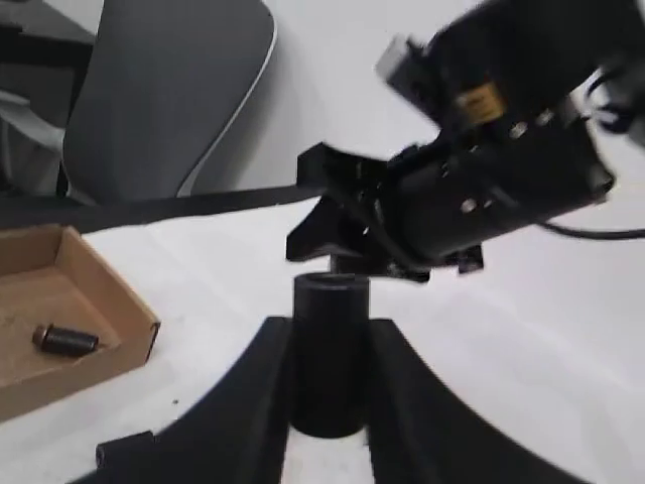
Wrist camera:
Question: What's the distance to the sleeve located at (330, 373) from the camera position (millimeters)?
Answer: 101 millimeters

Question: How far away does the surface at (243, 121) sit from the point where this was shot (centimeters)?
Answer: 105.0 centimeters

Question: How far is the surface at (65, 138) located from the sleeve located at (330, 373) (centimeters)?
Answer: 124.5 centimeters

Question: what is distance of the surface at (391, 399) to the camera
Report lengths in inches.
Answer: 3.3 inches

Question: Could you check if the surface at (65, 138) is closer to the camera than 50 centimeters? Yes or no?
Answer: no

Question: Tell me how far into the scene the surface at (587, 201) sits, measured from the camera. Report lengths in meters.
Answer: 0.226 meters

